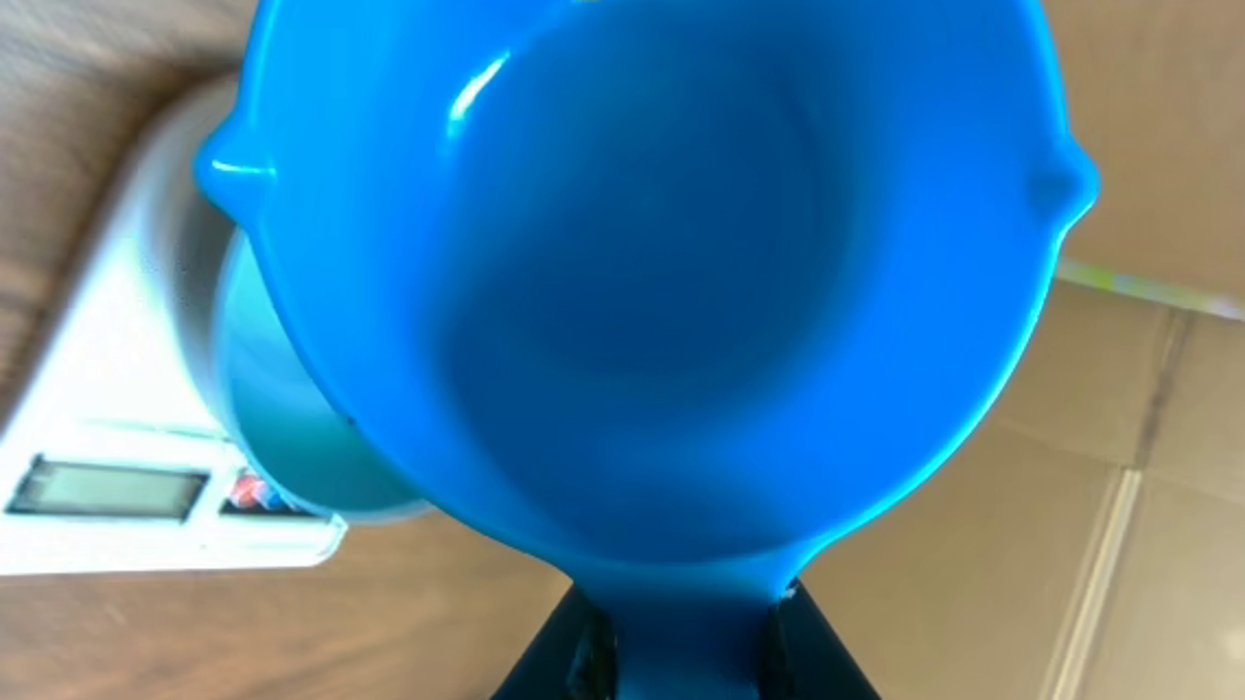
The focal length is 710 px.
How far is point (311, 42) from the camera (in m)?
0.08
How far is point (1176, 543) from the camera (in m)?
0.85
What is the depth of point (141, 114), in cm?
25.9
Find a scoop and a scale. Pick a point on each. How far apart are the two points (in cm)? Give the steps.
Scoop: pixel (657, 200), depth ~ 11.6 cm
Scale: pixel (132, 486), depth ~ 27.5 cm
Offset across the image ~ 22.9 cm
Depth offset = 27.5 - 11.6 = 15.9 cm
Distance = sqrt(offset across the image**2 + depth offset**2) = sqrt(22.9**2 + 15.9**2) = 27.9 cm
